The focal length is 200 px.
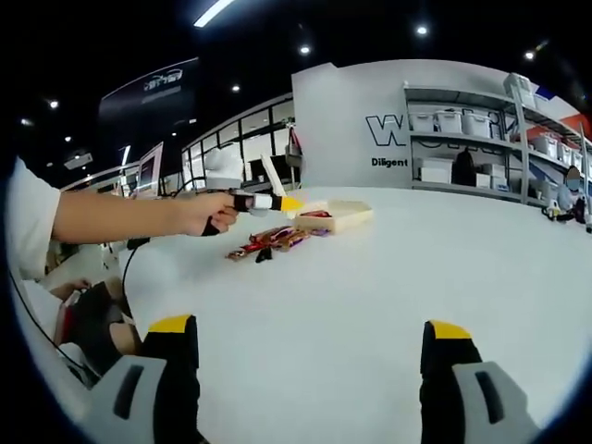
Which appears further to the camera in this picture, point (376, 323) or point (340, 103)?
point (340, 103)

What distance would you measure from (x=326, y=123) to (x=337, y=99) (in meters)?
0.418

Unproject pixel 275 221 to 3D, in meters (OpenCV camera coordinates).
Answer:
(-0.090, -0.034, 0.550)

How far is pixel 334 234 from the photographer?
15.82 inches

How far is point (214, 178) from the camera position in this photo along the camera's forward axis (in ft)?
0.951

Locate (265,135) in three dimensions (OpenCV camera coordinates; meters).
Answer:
(-0.863, -2.021, 3.601)

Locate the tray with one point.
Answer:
(338, 217)

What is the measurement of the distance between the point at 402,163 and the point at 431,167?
0.599m

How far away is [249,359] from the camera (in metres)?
0.136

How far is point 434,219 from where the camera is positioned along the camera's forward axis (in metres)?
0.439

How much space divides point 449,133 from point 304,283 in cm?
210.9

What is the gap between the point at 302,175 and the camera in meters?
2.996

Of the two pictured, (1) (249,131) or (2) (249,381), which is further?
(1) (249,131)

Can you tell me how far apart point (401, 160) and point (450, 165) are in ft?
2.457

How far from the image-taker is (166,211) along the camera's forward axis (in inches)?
9.46

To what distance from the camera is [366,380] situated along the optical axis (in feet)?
0.355

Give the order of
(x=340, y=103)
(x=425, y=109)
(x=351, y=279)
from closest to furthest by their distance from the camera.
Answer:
(x=351, y=279) → (x=425, y=109) → (x=340, y=103)

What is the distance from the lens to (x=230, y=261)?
32.5cm
